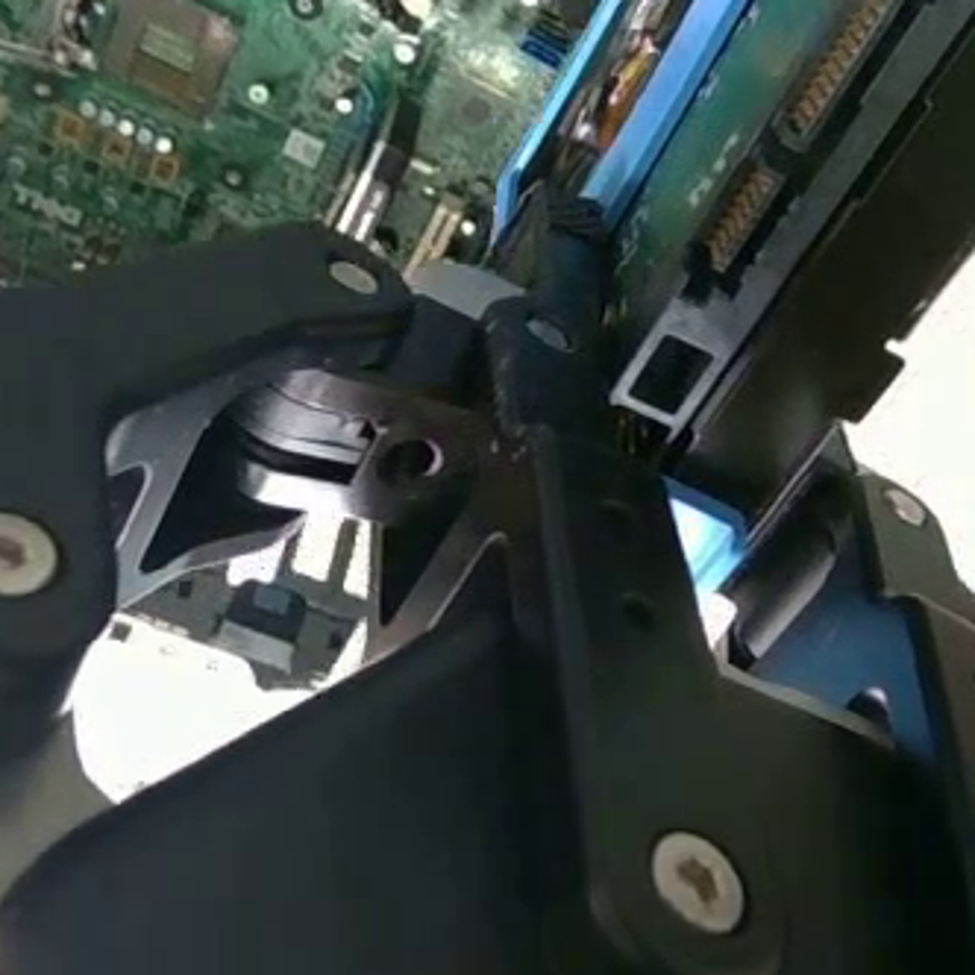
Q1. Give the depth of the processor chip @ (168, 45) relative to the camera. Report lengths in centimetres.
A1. 42.0 centimetres, roughly.

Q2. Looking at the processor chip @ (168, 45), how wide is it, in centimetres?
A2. Best guess: 4.1 centimetres.

